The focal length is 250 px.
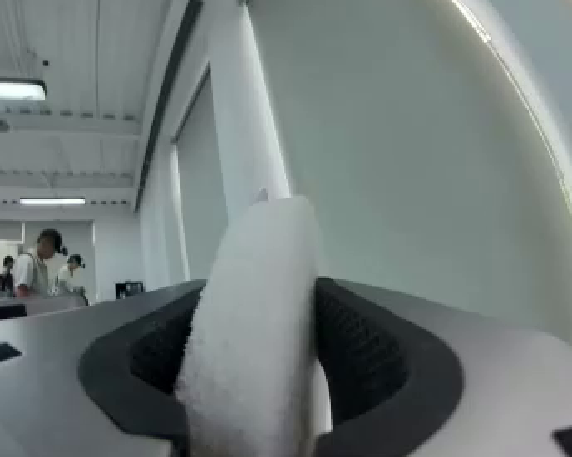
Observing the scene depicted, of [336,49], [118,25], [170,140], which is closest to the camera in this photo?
[336,49]

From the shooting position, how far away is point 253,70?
93.6 centimetres

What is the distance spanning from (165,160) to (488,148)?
2710 mm

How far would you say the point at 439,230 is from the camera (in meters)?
0.47

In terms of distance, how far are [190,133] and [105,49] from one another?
1044 mm

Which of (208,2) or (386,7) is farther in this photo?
(208,2)

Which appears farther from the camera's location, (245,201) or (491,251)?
(245,201)

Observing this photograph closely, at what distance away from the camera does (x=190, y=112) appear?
195.3 centimetres

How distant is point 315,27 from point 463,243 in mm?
754

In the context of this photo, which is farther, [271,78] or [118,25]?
[118,25]

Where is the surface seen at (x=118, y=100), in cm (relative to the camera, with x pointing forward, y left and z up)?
(204.4, 175.5, 123.1)

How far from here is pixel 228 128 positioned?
3.194ft

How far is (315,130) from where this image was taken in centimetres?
72.9

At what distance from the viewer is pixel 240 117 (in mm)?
903

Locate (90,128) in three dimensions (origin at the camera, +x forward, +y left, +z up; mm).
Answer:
(2237, 2248, 1003)

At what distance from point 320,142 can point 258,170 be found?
0.26 metres

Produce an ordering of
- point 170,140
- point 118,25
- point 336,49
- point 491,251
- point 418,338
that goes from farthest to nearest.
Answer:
point 170,140 > point 118,25 > point 336,49 > point 491,251 > point 418,338

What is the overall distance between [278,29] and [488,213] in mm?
972

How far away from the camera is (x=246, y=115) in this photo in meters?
0.89

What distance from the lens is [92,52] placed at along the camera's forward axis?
4.496 feet

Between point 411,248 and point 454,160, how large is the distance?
201 mm

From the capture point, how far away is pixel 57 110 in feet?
6.36

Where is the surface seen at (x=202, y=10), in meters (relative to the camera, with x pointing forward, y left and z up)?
(1.125, 0.531, 1.334)
